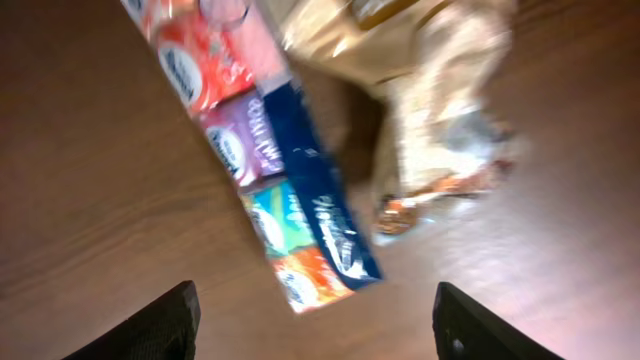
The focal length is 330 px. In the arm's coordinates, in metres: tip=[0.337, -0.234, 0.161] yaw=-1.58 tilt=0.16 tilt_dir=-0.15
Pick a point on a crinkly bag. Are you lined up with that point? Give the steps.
Crinkly bag: pixel (439, 110)
Going straight down, the gripper lands at: (313, 185)
Error right in the picture ≈ 0.087 m
Error up in the picture ≈ 0.046 m
Picture right, in the arm's axes = (cos(yaw), sin(yaw)) = (cos(-1.58), sin(-1.58)) = (-0.009, -1.000)
Picture up, in the arm's axes = (-sin(yaw), cos(yaw)) = (1.000, -0.009)
Move = error right × picture right + error up × picture up = 0.087 × (-0.009, -1.000) + 0.046 × (1.000, -0.009) = (0.045, -0.087) m
Target = tip + move = (0.337, -0.234) + (0.045, -0.087) = (0.382, -0.321) m
Length of the move = √(0.045² + (-0.087)²) = 0.098 m
Lined up (within 0.02 m)? 0.098 ≥ 0.02, so no
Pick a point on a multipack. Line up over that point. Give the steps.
Multipack: pixel (270, 190)
Going straight down, the gripper lands at: (313, 185)
Error right in the picture ≈ -0.028 m
Error up in the picture ≈ -0.003 m
Picture right, in the arm's axes = (cos(yaw), sin(yaw)) = (cos(-1.58), sin(-1.58)) = (-0.009, -1.000)
Picture up, in the arm's axes = (-sin(yaw), cos(yaw)) = (1.000, -0.009)
Move = error right × picture right + error up × picture up = -0.028 × (-0.009, -1.000) + (-0.003) × (1.000, -0.009) = (-0.003, 0.028) m
Target = tip + move = (0.337, -0.234) + (-0.003, 0.028) = (0.334, -0.206) m
Length of the move = √((-0.003)² + 0.028²) = 0.028 m
Already lined up (within 0.02 m)? 0.028 ≥ 0.02, so no
